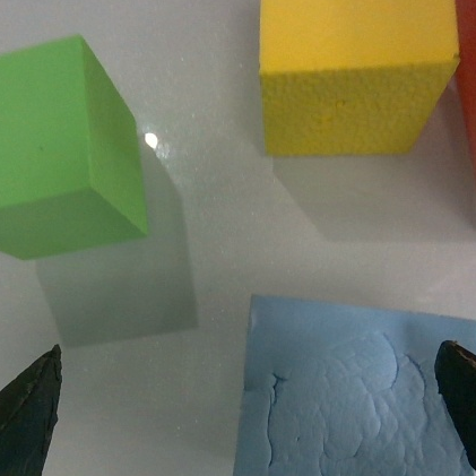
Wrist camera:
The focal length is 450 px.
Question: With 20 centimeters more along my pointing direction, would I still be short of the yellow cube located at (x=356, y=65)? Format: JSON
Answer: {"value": false}

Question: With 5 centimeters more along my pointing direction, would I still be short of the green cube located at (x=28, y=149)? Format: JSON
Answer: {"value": true}

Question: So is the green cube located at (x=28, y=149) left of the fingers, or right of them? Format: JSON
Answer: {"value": "left"}

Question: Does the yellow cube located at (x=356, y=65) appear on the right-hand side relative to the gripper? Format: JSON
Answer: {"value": true}

